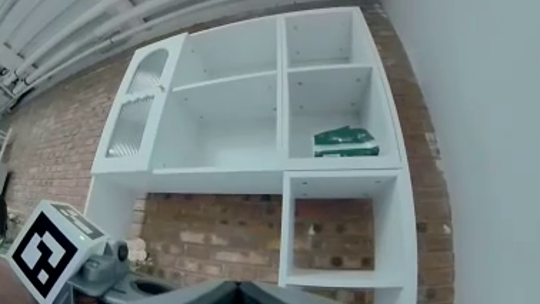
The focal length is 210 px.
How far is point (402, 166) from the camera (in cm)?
44.1
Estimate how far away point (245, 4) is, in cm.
136.0
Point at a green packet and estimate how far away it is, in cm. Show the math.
Position in the image: (346, 140)
Opposite edges: (313, 141), (375, 141)
Span in the image = 375 - 313 = 62 px
Physical span ≈ 15.8 cm
Distance = focal length × physical span / span in the image = 210 × 15.8 / 62 = 53.5 cm
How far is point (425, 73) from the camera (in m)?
0.754
